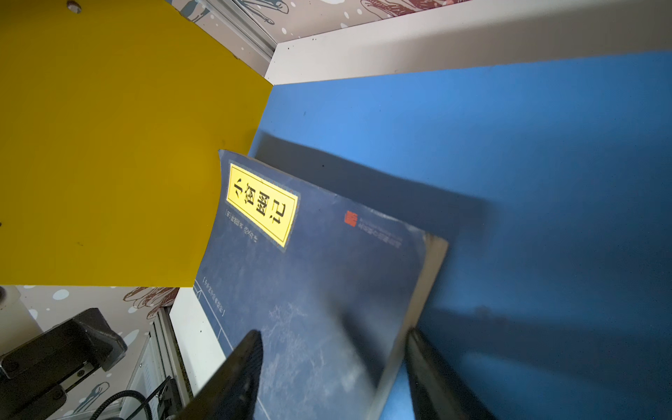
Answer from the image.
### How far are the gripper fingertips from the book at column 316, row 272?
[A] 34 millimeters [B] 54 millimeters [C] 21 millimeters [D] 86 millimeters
A

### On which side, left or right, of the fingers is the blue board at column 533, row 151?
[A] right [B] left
A

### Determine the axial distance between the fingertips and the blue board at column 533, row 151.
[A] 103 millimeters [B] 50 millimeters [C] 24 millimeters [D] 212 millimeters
C

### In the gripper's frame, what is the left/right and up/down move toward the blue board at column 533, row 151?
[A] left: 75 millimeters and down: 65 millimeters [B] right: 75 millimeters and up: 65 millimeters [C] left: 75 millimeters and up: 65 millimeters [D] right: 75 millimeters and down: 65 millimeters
B

